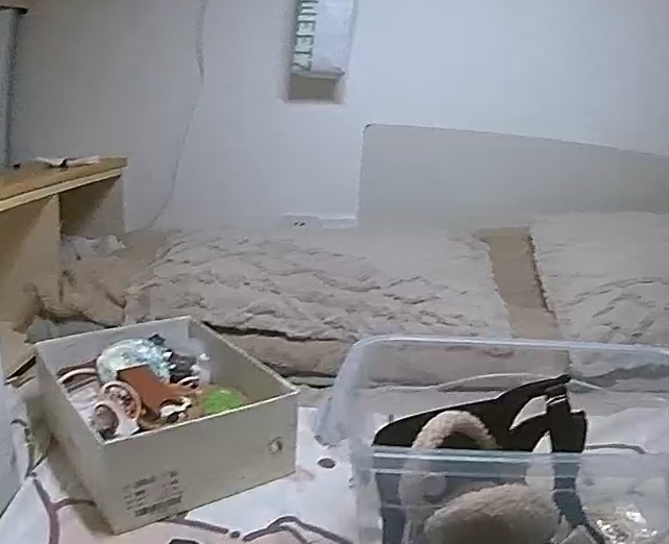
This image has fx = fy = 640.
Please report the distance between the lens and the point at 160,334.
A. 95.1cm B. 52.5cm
A

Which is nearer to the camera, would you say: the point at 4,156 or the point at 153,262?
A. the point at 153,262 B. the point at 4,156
A

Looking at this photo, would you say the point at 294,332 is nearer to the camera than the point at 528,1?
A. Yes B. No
A

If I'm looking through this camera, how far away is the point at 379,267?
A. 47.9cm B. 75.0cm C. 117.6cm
C

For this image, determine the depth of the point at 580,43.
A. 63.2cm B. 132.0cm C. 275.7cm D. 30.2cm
B

